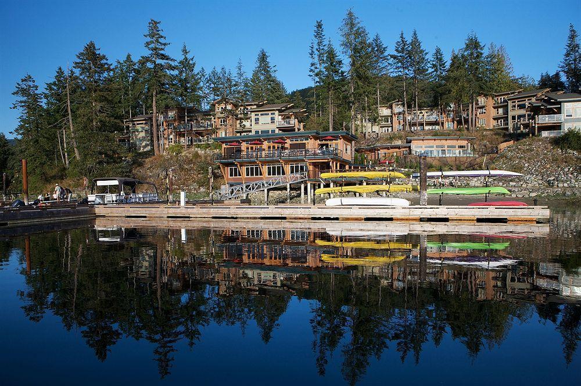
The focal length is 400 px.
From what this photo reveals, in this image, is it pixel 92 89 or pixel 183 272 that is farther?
pixel 92 89

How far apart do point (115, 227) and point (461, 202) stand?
32392 mm

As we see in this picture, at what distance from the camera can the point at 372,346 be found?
8.73m

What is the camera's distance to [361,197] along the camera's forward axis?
117 feet

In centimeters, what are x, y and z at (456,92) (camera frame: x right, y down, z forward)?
(2809, -1691, 6794)

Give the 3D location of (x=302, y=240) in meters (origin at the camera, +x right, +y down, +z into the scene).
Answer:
(0.73, 2.77, 23.52)

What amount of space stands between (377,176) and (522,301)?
2914 centimetres

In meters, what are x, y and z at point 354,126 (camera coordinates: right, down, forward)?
(11.42, -11.83, 71.62)

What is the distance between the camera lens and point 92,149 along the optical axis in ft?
187

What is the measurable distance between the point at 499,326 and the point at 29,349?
35.5 feet

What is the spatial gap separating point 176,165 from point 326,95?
84.8ft

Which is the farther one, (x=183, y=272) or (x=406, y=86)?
(x=406, y=86)

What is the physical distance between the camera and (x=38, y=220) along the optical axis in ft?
119

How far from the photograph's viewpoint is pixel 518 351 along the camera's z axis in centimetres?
841

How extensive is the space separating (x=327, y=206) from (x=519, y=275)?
66.5ft

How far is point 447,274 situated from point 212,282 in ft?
27.0

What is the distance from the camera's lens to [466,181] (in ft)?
164

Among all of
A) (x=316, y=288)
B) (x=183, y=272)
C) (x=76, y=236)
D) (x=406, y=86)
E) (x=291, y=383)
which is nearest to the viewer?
(x=291, y=383)

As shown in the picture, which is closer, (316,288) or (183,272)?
(316,288)

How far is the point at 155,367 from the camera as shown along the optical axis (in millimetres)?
8070

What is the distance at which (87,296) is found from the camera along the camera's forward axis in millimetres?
12602

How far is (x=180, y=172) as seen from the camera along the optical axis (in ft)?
194

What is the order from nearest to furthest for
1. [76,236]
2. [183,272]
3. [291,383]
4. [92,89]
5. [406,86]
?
[291,383], [183,272], [76,236], [92,89], [406,86]
